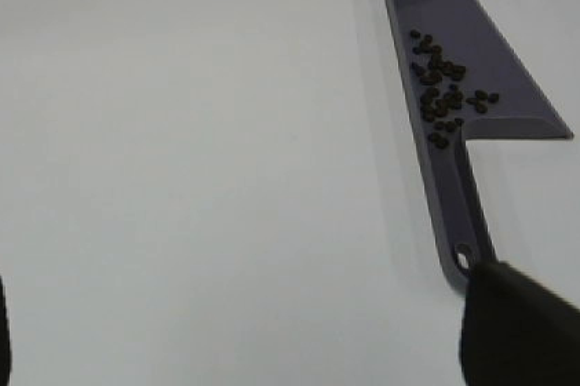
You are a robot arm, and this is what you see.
What is the projected distance from the fingertips to the dustpan handle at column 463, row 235 along the approach direction, in metres? Answer in JSON.
Answer: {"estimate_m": 0.287}
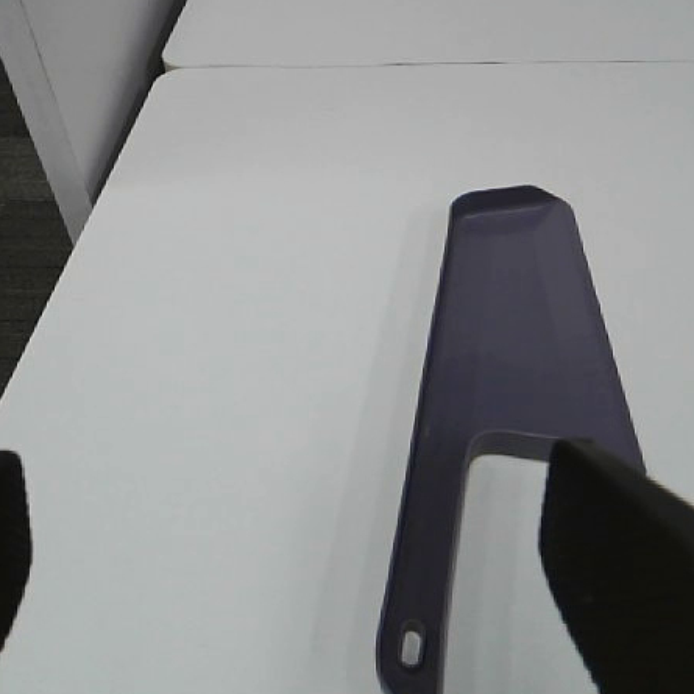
What is the projected distance from the fingertips to the dustpan at column 518, row 345 along the approach direction, in metres? Answer in JSON.
Answer: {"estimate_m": 0.321}
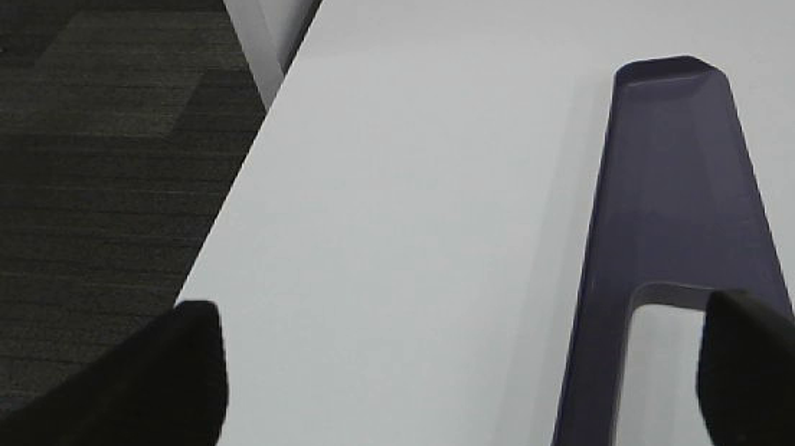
What is the projected distance from the fingertips to the dustpan at column 670, row 205 along the approach direction, in metres? Answer in JSON.
Answer: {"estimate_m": 0.321}
